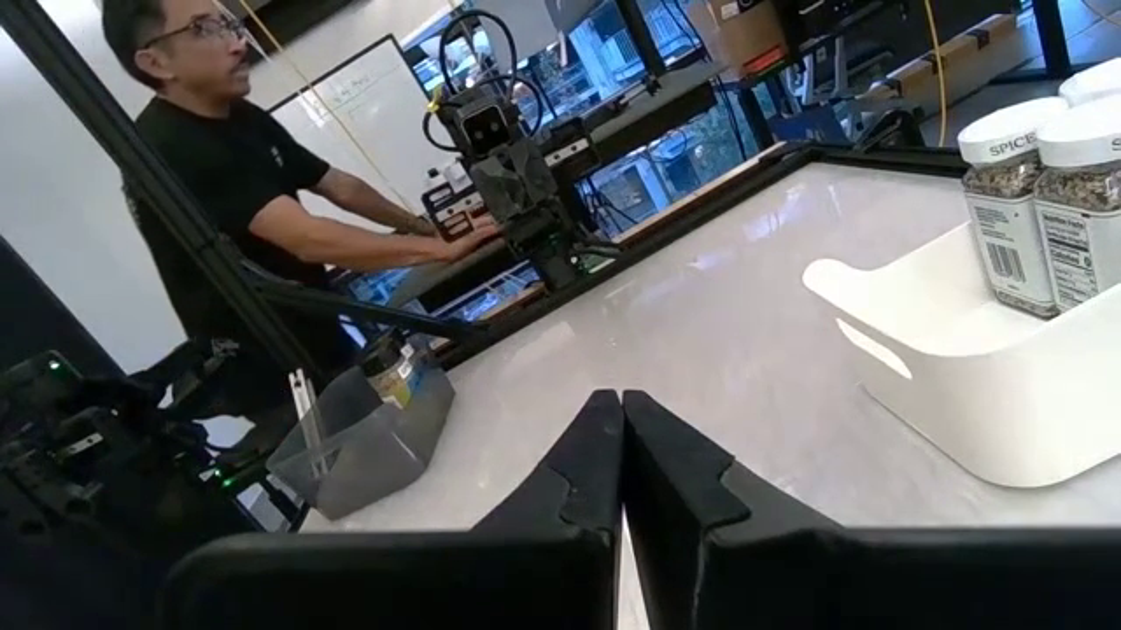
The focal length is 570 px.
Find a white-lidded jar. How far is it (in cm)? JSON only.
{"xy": [999, 139], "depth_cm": 27.8}
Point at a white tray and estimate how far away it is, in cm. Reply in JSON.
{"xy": [994, 377], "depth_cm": 21.4}
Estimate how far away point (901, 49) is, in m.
3.074
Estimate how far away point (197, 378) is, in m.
0.768
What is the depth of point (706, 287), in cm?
59.0
